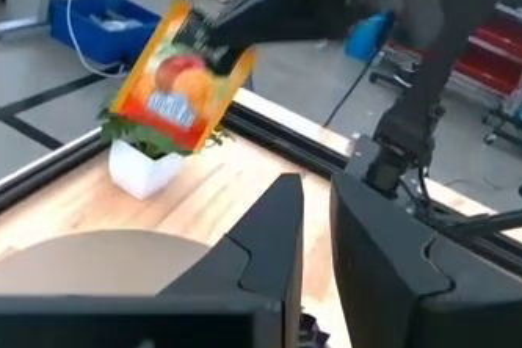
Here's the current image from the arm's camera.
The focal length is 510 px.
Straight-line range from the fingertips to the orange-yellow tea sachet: 230 mm.
